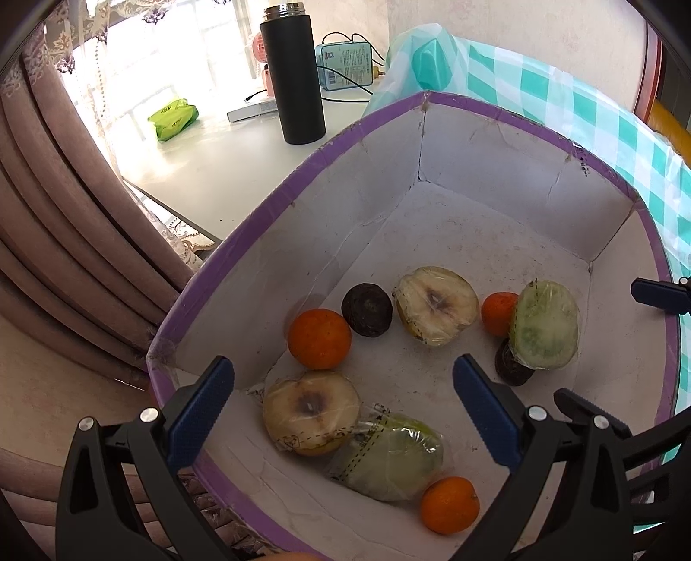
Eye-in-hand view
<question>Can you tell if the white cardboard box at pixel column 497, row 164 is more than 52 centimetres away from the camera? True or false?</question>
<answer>False.</answer>
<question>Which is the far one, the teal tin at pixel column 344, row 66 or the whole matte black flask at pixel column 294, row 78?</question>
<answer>The teal tin lies farther out.</answer>
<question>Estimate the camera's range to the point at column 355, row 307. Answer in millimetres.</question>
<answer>Roughly 194 millimetres.</answer>
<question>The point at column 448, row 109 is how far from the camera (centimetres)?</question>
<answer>The point at column 448, row 109 sits about 20.4 centimetres away.</answer>
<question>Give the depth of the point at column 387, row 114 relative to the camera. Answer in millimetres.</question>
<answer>The depth is 180 millimetres.</answer>
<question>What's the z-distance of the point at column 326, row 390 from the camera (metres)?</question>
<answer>It's 0.162 metres away.</answer>
